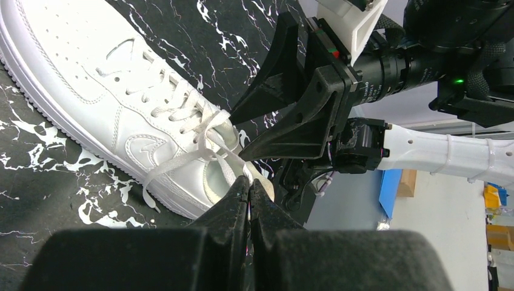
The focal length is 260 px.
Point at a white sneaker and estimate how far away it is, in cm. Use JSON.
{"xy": [90, 74], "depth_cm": 20.1}
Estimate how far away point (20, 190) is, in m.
0.212
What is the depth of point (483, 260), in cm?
180.8
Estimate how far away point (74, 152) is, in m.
0.240
